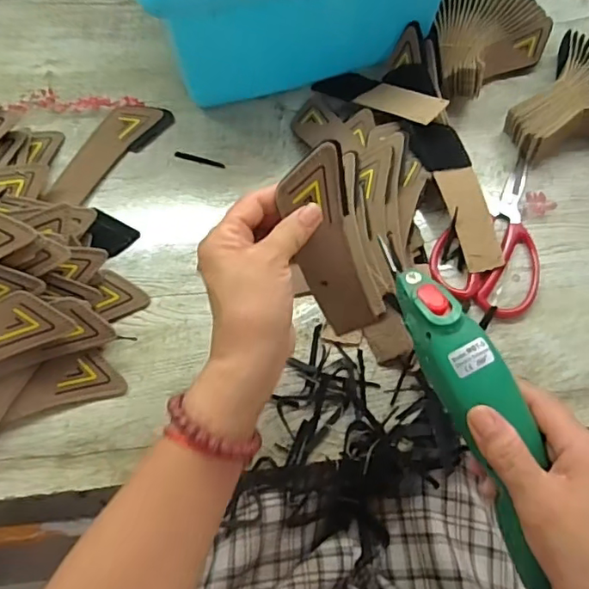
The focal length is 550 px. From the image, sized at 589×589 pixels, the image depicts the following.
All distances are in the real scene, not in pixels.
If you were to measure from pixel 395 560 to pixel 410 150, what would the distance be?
35.4 cm

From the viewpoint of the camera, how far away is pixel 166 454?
321 mm

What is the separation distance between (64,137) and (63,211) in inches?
5.80

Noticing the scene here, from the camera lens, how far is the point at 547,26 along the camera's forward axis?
57.5 centimetres

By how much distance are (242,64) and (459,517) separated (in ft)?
1.493

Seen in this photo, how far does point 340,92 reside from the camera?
57.8cm

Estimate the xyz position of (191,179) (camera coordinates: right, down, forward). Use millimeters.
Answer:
(-102, -117, 549)

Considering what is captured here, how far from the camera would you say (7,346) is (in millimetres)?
434

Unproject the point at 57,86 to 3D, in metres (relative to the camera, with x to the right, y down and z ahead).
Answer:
(-0.253, -0.224, 0.586)

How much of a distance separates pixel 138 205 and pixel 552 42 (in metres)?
0.510

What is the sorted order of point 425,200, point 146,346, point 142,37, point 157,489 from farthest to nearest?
point 142,37
point 425,200
point 146,346
point 157,489

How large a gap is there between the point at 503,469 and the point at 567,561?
0.051m

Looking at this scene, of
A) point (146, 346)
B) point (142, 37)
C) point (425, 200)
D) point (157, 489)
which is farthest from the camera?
point (142, 37)

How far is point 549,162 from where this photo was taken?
0.561 meters

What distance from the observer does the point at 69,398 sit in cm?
46.4

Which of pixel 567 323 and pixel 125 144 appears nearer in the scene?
pixel 567 323

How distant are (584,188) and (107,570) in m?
0.525

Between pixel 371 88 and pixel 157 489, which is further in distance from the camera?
pixel 371 88

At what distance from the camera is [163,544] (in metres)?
0.315

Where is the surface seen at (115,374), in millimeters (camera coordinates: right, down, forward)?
(-144, 62, 470)

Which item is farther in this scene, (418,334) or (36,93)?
(36,93)

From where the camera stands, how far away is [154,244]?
1.710 ft

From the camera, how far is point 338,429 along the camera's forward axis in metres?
0.457
